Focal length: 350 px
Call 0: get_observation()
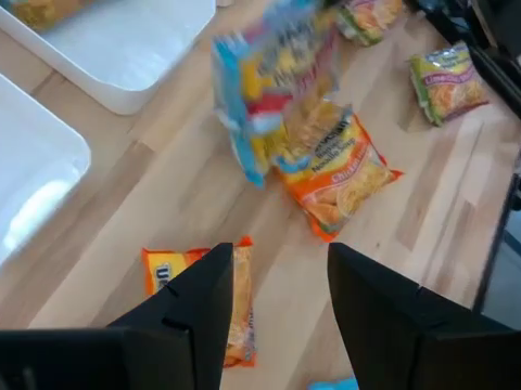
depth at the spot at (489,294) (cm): 56
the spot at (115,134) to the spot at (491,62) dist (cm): 65
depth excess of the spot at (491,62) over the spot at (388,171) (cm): 18
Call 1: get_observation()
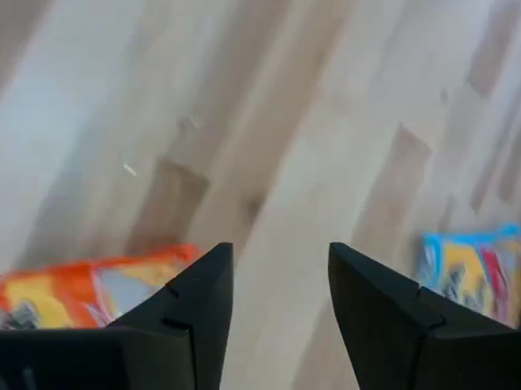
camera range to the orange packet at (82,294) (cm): 18
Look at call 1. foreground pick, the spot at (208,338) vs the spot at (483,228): spot at (208,338)
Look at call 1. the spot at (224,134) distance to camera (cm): 24
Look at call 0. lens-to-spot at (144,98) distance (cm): 34
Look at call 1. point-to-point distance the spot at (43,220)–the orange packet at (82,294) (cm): 5
